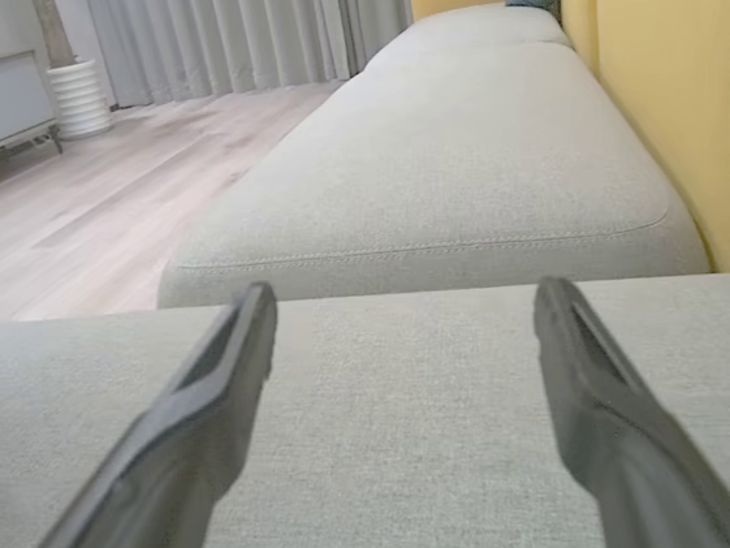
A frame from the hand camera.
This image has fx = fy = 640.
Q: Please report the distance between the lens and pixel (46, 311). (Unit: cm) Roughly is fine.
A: ~149 centimetres
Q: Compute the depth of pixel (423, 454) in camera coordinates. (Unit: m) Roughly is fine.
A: ~0.28 metres
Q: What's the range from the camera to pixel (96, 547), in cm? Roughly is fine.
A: ~6 centimetres
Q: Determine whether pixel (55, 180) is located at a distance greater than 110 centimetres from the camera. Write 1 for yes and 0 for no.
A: 1
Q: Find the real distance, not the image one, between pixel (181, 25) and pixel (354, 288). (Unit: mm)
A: ~3801 millimetres
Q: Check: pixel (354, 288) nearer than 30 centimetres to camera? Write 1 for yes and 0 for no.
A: 0
